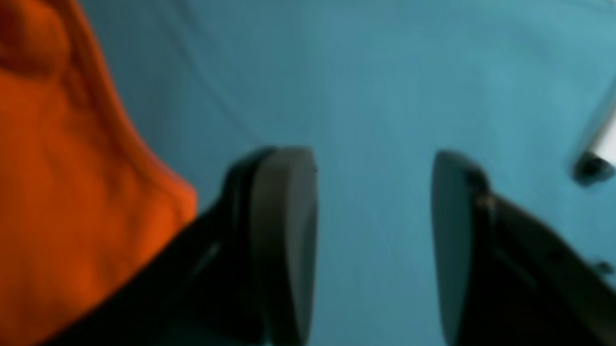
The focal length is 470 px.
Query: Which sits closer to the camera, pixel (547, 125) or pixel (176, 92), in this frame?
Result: pixel (176, 92)
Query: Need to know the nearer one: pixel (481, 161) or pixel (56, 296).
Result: pixel (56, 296)
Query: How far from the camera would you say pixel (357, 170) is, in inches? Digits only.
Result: 9.7
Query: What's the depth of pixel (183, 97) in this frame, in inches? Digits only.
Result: 9.4
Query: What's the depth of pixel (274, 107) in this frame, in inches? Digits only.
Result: 9.7
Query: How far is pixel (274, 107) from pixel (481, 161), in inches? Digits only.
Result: 4.9
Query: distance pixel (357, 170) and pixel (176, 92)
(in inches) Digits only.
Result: 3.8
